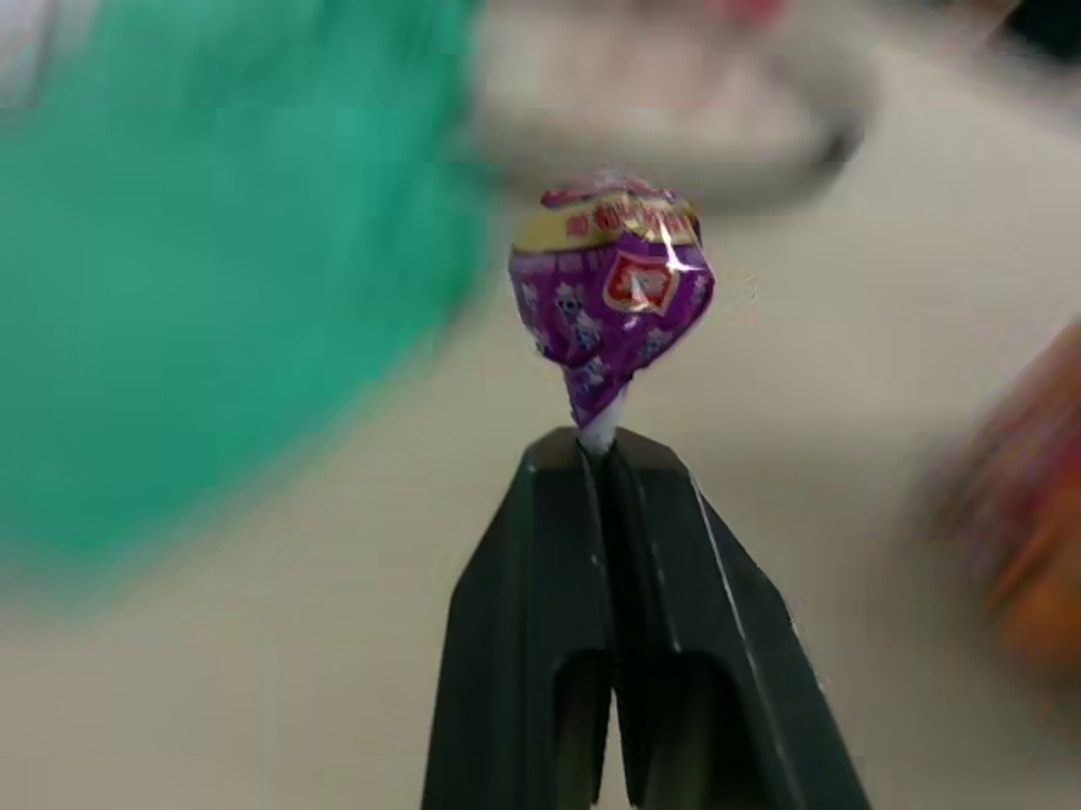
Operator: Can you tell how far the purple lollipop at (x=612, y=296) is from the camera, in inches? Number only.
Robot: 3.3
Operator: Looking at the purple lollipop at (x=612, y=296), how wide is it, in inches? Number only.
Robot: 1.1
